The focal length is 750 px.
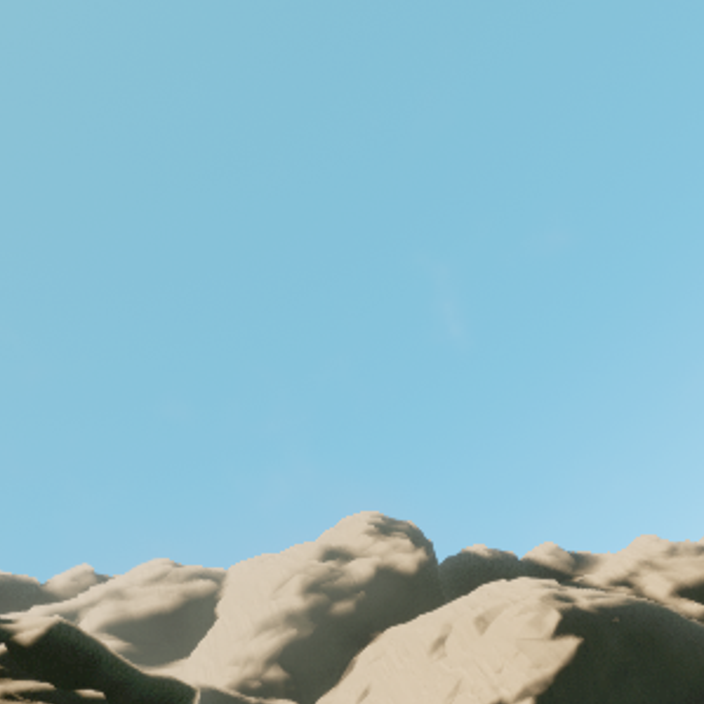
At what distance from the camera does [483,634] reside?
5811 cm

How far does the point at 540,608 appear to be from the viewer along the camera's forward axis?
58598 millimetres

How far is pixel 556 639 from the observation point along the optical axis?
54674 millimetres

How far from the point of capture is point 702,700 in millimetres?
54507

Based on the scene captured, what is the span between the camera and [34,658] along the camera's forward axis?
13.0 metres

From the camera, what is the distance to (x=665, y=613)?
60.6 meters

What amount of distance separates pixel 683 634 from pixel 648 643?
5381 mm

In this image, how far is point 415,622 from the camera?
6688 cm

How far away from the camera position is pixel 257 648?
68.3 m

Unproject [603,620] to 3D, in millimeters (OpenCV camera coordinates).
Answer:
(21313, 22771, 58792)

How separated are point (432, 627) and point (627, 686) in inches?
667

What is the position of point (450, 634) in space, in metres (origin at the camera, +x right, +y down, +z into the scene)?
(8.46, 24.29, 60.33)

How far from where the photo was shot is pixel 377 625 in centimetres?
7445

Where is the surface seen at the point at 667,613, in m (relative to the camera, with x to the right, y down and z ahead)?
(27.74, 23.01, 60.72)
